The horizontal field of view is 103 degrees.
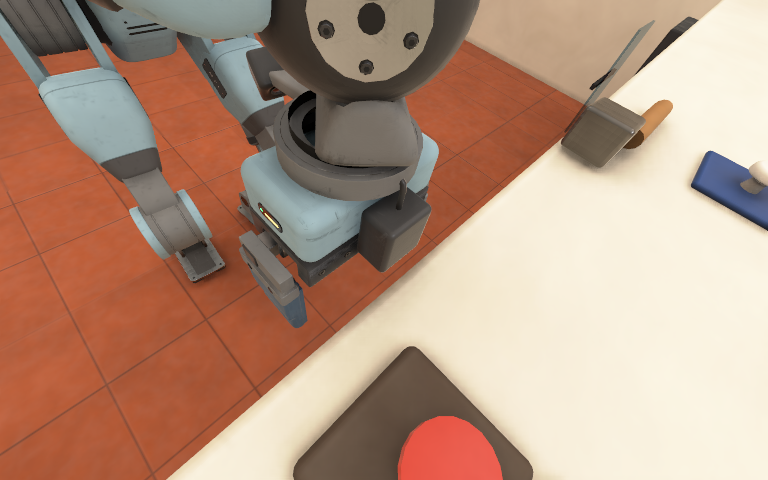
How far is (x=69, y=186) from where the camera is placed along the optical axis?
1283 mm

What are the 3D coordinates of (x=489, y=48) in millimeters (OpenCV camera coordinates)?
(929, -1686, 2683)

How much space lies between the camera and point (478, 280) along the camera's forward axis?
219 millimetres

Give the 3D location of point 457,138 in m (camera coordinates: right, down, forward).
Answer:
(0.456, -0.630, 1.892)

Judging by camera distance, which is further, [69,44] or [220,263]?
[220,263]

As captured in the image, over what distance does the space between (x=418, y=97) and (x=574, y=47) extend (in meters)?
1.27

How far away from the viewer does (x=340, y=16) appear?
7.5cm

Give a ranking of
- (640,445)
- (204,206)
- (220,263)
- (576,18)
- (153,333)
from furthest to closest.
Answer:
(576,18)
(204,206)
(220,263)
(153,333)
(640,445)

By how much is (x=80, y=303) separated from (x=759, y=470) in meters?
1.51

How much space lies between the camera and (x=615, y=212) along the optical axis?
0.28 meters

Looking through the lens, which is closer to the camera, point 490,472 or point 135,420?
point 490,472

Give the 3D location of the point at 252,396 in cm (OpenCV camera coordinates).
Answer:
(-40.9, 48.7, 94.8)

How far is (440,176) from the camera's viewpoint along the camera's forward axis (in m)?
1.67

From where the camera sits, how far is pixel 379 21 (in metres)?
0.08

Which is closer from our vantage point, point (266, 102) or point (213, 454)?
point (213, 454)

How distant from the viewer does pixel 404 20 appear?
3.06 inches

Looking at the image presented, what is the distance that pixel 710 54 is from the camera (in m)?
0.60

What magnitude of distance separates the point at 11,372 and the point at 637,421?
145.9 centimetres

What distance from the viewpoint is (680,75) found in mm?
514

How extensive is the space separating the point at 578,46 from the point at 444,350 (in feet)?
9.51

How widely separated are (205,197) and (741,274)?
156.6 cm

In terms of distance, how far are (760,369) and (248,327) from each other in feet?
3.76

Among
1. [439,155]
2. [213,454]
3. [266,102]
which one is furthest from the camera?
[439,155]
